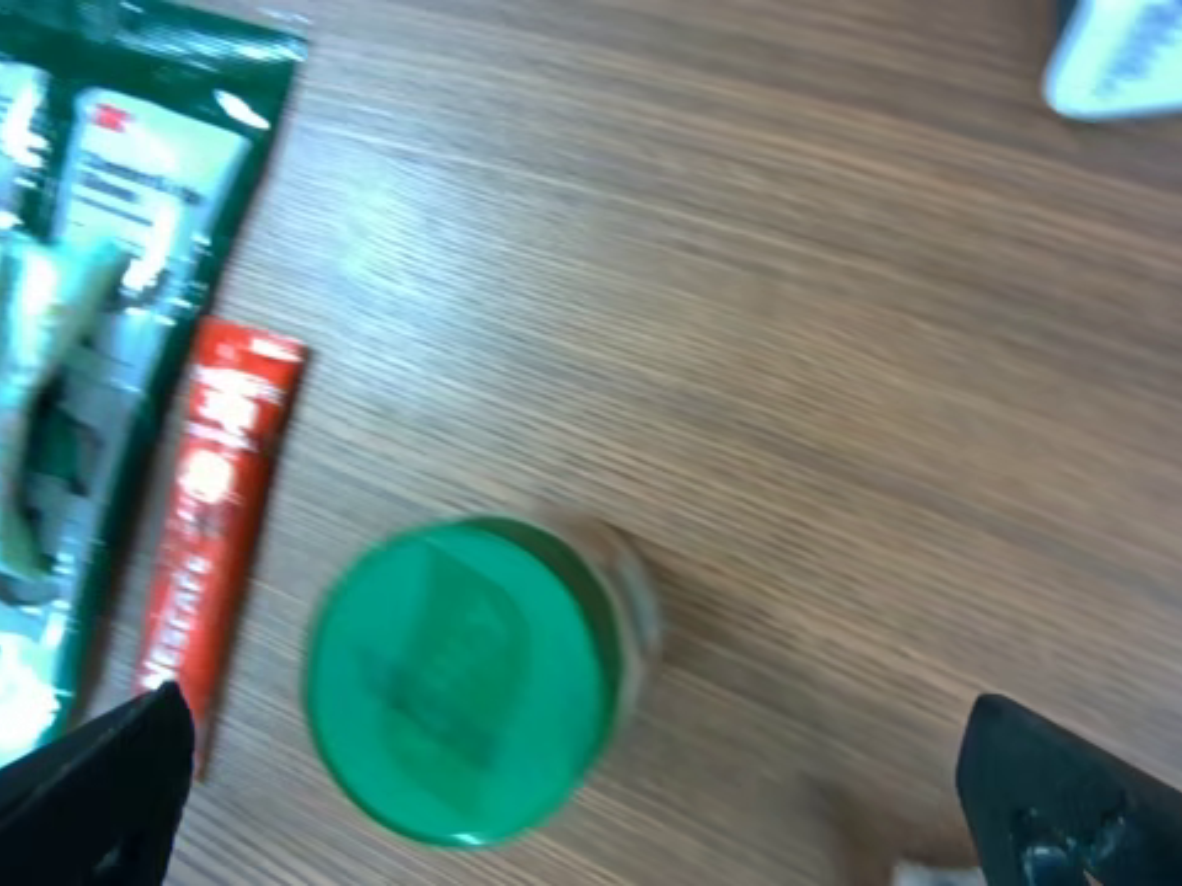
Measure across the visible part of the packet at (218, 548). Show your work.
Actual size: about 2.9 cm
Endpoints: (164, 535), (253, 557)
Size in the image = sqrt((253 - 164)^2 + (557 - 535)^2) = 92 px
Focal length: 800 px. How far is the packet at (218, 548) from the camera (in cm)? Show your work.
Depth = focal length * actual size / size in the image = 800 * 2.9 / 92 = 25.2 cm
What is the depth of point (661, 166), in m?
0.239
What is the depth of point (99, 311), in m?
0.265
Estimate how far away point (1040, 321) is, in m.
0.214
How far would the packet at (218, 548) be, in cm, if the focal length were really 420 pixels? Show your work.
Depth = focal length * actual size / size in the image = 420 * 2.9 / 92 = 13.2 cm
